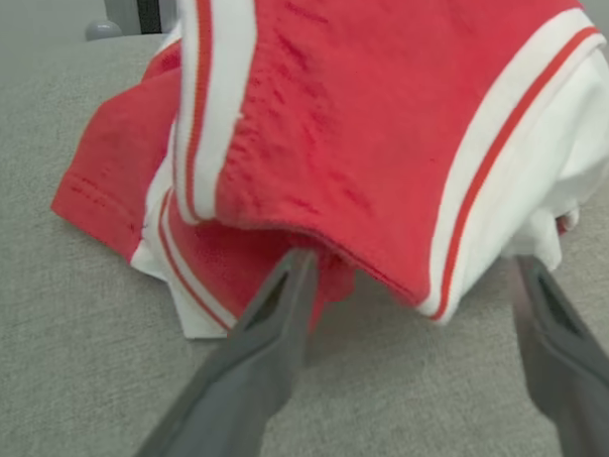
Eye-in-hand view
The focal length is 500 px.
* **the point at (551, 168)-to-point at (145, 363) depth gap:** 4.3 centimeters
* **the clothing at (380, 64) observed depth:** 12.6 centimeters
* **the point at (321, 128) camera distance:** 11.8 centimeters
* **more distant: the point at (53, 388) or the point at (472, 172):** the point at (53, 388)
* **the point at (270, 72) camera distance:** 11.9 centimeters
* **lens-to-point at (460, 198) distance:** 12.5 centimeters
